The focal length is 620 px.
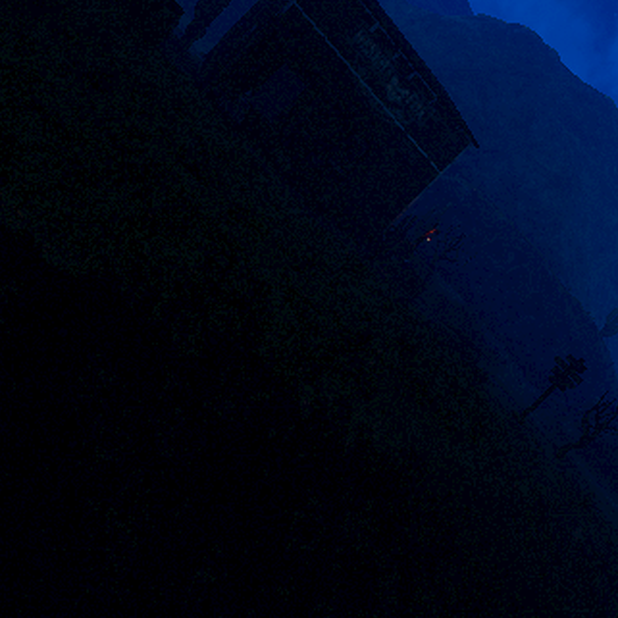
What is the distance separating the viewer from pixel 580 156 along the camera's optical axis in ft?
195

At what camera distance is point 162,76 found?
18375 mm

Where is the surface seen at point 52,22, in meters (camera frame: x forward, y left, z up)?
(16.20, 6.39, 7.32)

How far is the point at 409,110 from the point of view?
26503 millimetres

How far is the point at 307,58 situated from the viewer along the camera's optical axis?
22.6 m

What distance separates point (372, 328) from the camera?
17557mm

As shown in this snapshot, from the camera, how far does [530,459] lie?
64.1 feet

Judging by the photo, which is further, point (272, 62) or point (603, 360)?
point (603, 360)

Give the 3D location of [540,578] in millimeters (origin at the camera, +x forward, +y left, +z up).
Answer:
(16352, -6316, -7277)

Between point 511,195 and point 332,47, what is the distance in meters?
33.7

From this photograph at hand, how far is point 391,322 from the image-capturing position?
18.9 meters

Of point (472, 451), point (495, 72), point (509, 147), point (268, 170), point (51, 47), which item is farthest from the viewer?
point (495, 72)

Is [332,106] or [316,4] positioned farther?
[332,106]

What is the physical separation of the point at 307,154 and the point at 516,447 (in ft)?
46.5

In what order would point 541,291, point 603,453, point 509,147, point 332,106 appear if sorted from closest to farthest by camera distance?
point 332,106, point 603,453, point 541,291, point 509,147

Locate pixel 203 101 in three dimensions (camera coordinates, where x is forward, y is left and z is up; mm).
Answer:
(19742, 3236, 6605)

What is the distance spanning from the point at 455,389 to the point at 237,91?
14197 millimetres

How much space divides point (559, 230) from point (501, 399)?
33.2m

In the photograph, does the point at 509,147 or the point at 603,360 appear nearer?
the point at 603,360

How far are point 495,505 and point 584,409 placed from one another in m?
22.1

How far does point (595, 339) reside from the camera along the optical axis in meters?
42.9

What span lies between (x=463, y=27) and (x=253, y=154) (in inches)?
2240

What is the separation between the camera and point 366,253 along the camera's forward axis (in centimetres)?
2851
